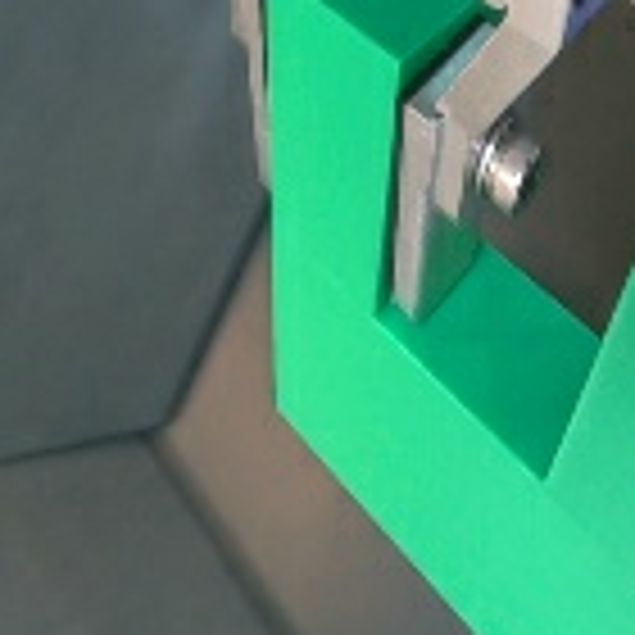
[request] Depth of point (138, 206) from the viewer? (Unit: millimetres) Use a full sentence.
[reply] In camera coordinates, point (138, 206) has a depth of 497 millimetres.
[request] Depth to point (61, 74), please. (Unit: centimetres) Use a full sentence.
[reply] The z-distance from the camera to point (61, 74) is 46.8 centimetres.
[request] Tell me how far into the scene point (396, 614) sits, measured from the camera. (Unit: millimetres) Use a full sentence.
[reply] The distance from the camera to point (396, 614) is 454 millimetres.
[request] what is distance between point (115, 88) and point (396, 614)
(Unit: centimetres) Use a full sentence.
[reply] The Euclidean distance from point (115, 88) to point (396, 614) measures 31.9 centimetres.
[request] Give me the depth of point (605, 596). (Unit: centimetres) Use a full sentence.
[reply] The distance from the camera to point (605, 596) is 12.3 centimetres.
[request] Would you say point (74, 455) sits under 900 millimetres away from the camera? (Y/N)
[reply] Y
